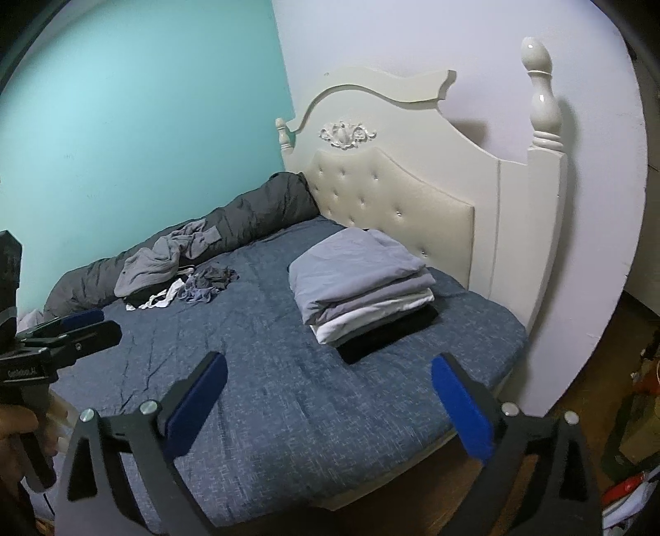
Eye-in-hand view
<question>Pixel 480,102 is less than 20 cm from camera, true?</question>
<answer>no</answer>
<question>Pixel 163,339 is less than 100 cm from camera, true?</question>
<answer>yes</answer>
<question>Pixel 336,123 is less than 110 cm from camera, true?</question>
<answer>yes</answer>
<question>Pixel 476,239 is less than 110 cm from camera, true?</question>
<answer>yes</answer>
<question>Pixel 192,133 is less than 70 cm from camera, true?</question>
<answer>no</answer>
